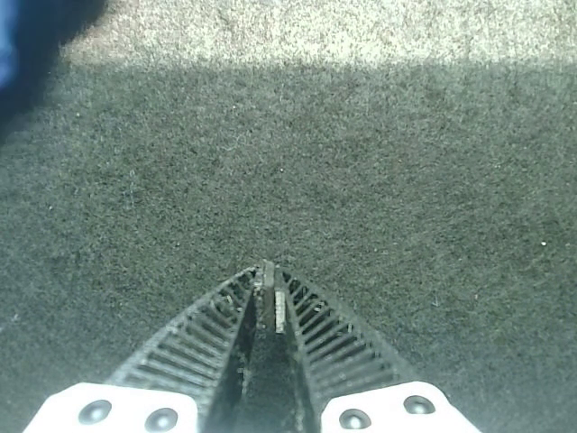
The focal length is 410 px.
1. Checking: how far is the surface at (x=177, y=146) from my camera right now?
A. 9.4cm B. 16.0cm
B
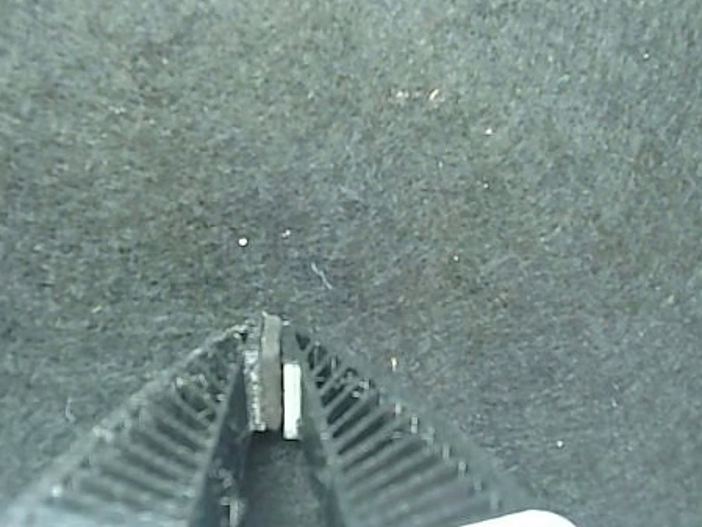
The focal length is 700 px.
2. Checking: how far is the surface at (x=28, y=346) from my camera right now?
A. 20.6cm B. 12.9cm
B
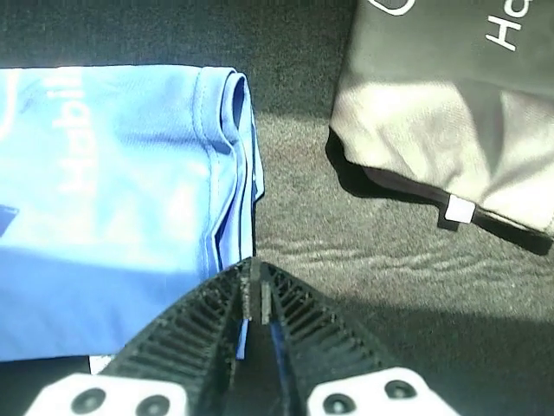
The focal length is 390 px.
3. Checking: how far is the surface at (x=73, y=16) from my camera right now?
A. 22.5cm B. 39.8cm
A
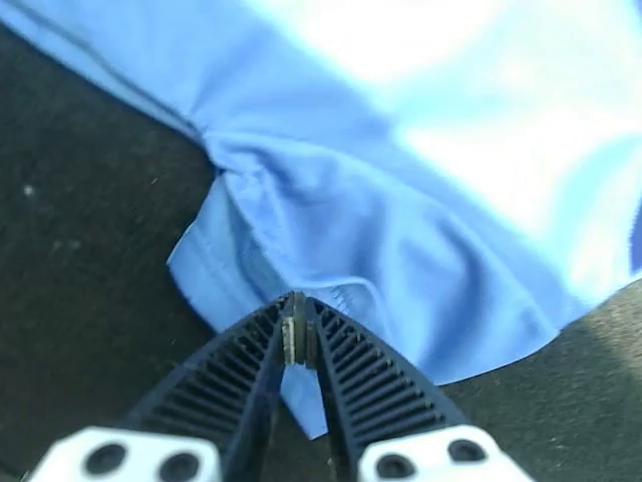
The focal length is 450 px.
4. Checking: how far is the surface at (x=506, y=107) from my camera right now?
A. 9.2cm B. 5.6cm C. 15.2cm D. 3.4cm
C
